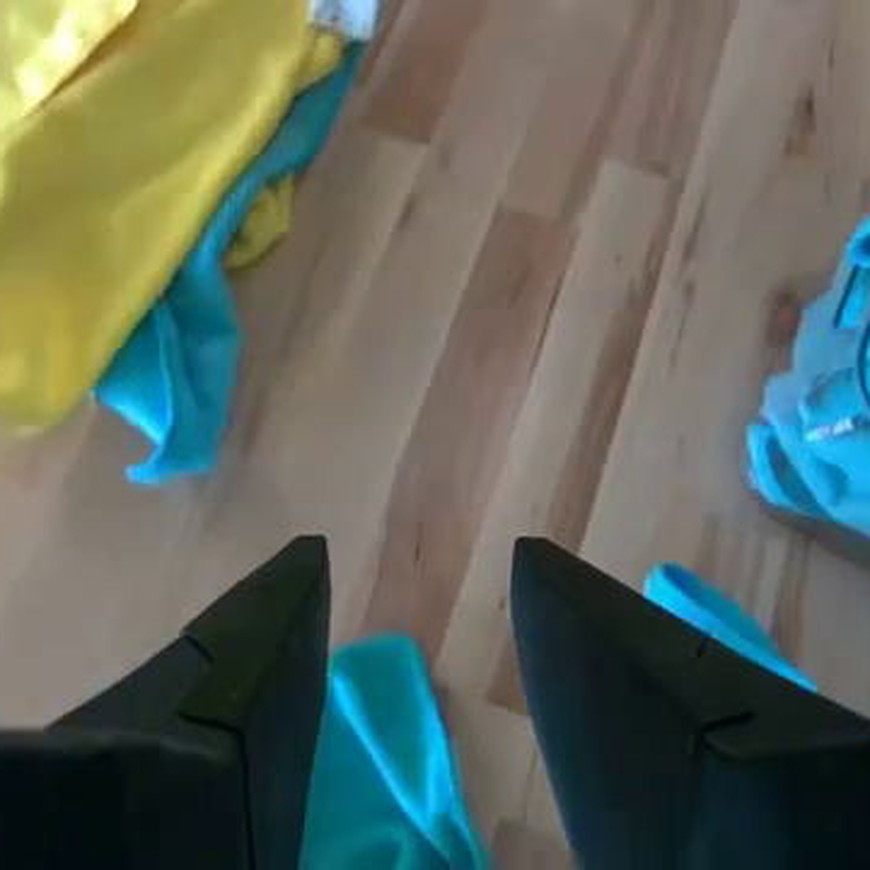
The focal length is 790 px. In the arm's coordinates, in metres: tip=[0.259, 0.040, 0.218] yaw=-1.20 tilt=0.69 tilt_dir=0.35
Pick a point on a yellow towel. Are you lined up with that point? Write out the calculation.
Yellow towel: pixel (88, 112)
Where the gripper would land if lowered straight down: (378, 670)
Offset right in the picture: about -0.125 m
Offset up in the picture: about 0.226 m
Picture right, in the arm's axes = (cos(yaw), sin(yaw)) = (cos(-1.20), sin(-1.20)) = (0.362, -0.932)
Picture up, in the arm's axes = (-sin(yaw), cos(yaw)) = (0.932, 0.362)
Move = offset right * picture right + offset up * picture up = -0.125 * (0.362, -0.932) + 0.226 * (0.932, 0.362) = (0.165, 0.198) m
Goal = tip + move = (0.259, 0.040) + (0.165, 0.198) = (0.424, 0.238) m
Distance to move = sqrt(0.165^2 + 0.198^2) = 0.258 m
Lined up (within 0.02 m)? 0.258 >= 0.02, so no
